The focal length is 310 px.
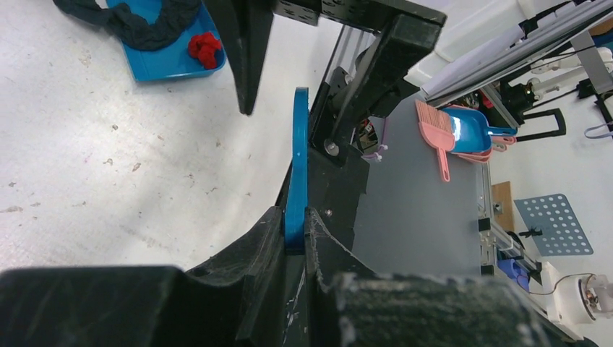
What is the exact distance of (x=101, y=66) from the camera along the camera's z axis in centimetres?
32.0

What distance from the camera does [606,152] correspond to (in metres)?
2.027

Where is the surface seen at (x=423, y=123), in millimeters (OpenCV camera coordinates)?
(268, -122, 705)

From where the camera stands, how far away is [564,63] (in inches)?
43.31

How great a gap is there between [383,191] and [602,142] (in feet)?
7.887

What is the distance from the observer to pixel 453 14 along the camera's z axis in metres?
0.371

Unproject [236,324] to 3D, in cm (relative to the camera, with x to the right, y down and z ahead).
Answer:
(-1.2, 2.7, 5.6)

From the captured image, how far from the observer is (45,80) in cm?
28.5

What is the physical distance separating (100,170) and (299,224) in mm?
247

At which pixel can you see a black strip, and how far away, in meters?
(137, 25), 0.336 meters

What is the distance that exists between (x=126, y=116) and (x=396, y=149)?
1.547 ft

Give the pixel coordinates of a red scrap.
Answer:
(205,45)

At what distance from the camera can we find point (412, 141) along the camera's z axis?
2.185 ft

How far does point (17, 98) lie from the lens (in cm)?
26.8

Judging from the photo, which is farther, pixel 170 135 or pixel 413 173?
pixel 413 173

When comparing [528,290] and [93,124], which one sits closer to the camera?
[93,124]

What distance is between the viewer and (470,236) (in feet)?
2.284

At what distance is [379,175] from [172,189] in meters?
0.353

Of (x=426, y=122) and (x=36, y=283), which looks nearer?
(x=36, y=283)
